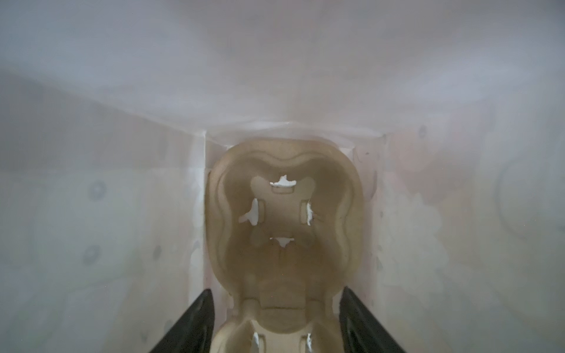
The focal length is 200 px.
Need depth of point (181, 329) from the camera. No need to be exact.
roughly 3 inches
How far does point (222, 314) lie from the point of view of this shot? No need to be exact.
roughly 7 inches
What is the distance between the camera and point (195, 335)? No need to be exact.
roughly 3 inches
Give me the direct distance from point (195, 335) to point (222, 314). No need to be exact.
roughly 4 inches
